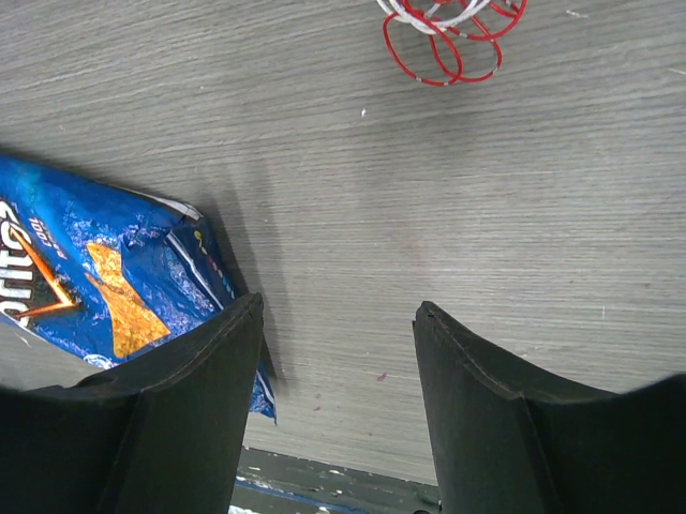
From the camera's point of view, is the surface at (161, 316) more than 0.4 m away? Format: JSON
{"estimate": false}
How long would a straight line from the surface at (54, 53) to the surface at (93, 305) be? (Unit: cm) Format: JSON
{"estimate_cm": 17.9}
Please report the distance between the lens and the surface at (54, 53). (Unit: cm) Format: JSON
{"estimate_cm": 24.8}
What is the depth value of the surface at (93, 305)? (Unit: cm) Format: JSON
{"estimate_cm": 32.6}
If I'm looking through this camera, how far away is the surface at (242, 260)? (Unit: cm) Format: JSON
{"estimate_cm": 28.0}
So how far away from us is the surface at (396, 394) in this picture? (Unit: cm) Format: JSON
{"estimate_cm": 29.4}
